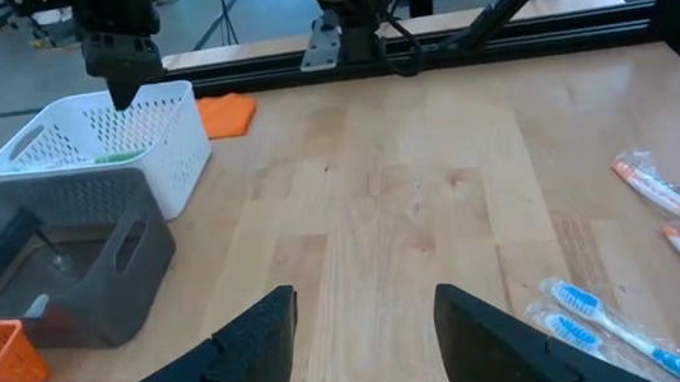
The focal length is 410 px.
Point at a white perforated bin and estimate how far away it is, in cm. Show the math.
Location: (79, 133)
Edge pixels: (35, 118), (207, 157)
Apparent size = √((207 - 35)² + (157 - 118)²) = 176 px
Actual size ≈ 20.4 cm
Distance from the camera = focal length · actual size / apparent size = 410 · 20.4 / 176 = 47.5 cm
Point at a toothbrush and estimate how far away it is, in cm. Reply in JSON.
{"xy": [577, 299], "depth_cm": 28.1}
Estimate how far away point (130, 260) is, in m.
0.33
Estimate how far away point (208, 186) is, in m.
0.46
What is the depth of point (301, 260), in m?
0.36
